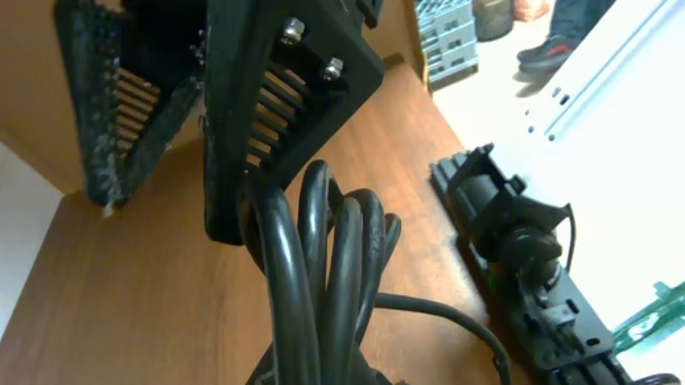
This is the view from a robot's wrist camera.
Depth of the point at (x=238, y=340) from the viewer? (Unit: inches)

It's roughly 20.6 in from the lens.

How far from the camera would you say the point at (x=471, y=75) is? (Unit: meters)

I'd estimate 2.120 m.

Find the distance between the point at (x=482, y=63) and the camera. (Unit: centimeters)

I'd estimate 214.5 cm.

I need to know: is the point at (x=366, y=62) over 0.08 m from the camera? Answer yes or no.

Yes

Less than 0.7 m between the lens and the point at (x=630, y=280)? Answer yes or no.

No

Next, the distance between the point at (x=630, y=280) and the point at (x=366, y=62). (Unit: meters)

Approximately 1.467 m.

